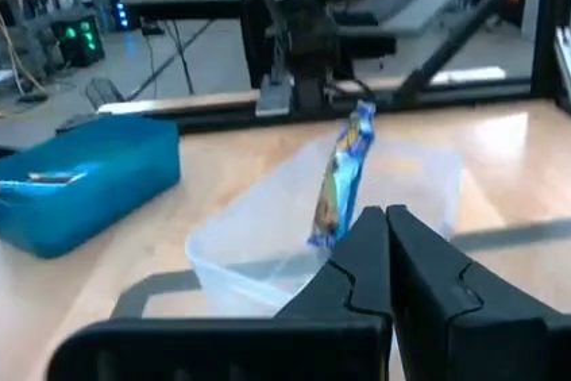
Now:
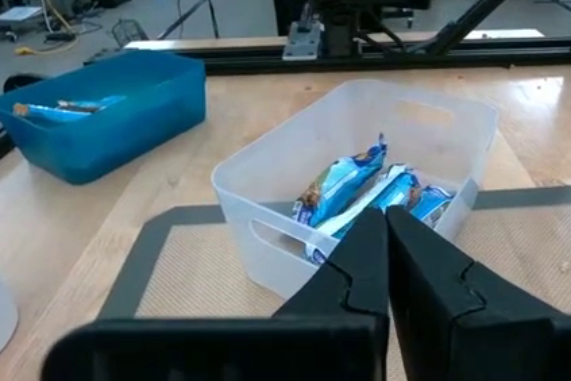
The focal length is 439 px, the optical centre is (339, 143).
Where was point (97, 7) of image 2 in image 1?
[70, 67]
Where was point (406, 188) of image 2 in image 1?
hidden
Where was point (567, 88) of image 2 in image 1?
[531, 125]
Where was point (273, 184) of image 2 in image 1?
[249, 245]
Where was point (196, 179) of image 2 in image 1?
[172, 243]
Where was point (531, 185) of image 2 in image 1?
[502, 225]
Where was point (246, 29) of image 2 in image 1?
[219, 80]
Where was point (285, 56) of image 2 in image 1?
[258, 110]
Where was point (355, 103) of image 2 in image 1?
[326, 157]
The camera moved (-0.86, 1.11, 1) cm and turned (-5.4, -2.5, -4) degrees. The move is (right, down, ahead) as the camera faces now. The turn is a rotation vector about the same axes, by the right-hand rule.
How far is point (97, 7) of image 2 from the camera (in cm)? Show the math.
Same point in image 1: (70, 67)
Lens distortion: small
Without the rotation = (70, 67) rotated by (5.4, 2.5, 4) degrees = (97, 8)
Disparity in y = 8 - 7 = 1 px, too small to triangulate
Estimated depth ≈ 422.3 cm
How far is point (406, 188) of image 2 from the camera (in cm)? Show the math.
Same point in image 1: hidden, so can't triangulate
Estimated depth ≈ 35.9 cm
